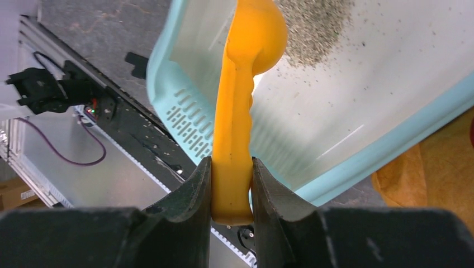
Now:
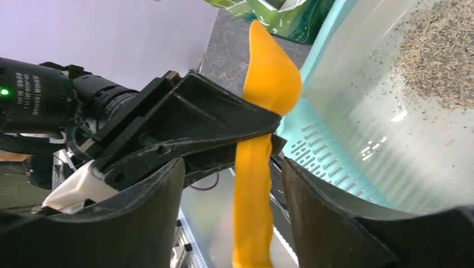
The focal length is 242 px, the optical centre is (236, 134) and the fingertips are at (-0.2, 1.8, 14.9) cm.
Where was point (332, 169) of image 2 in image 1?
[207, 131]
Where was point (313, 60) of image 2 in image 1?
[176, 14]
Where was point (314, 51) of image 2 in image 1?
[176, 3]
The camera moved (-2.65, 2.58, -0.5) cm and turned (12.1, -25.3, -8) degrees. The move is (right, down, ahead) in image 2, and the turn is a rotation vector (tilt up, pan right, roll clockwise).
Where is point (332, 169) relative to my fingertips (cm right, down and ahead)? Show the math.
Same point in image 1: (207, 131)
Lens distortion: small
Corrected for the turn = (207, 131) rotated by (-12.1, 25.3, 8) degrees = (314, 188)
Parallax in y = 188 - 169 = 19 px
Pixels from centre = 188 - 134 = 54 px
Depth = (focal length · move down - pixels from centre · move ahead) / parallax = (242 · 2.58 - 54 · (-0.5)) / 19 = (624.36 - (-27)) / 19 = 651.36 / 19 = 34.3 cm
Right of the camera = (x - centre x) · depth / focal length = (332 - 236) · 34.3 / 242 = 13.6 cm
Down from the camera = (y - centre y) · depth / focal length = (169 - 134) · 34.3 / 242 = 5.0 cm
Offset = (right, down, depth) - fingertips = (13.6, 5.0, 34.3) - (-0.2, 1.8, 14.9) = (13.8, 3.2, 19.4) cm
Would closing now pinch that exact spot? no
